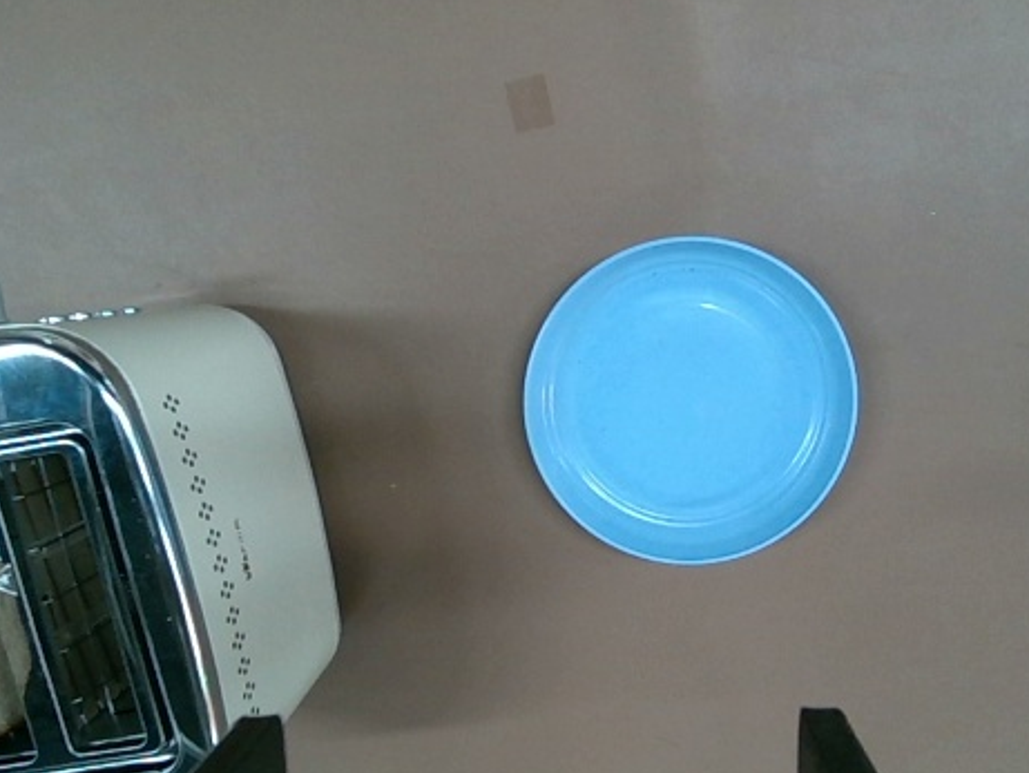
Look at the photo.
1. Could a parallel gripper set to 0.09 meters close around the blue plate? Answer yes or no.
no
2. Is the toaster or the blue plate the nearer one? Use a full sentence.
Of the toaster and the blue plate, the camera is closer to the toaster.
